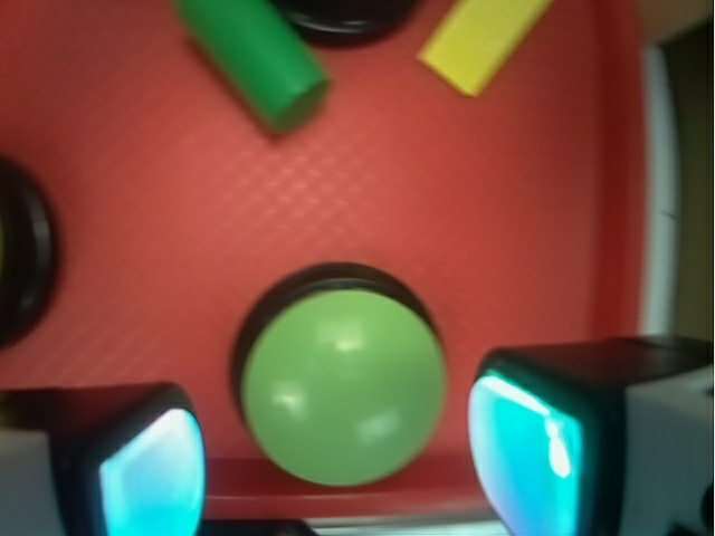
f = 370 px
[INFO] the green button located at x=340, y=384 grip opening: 7.4 cm
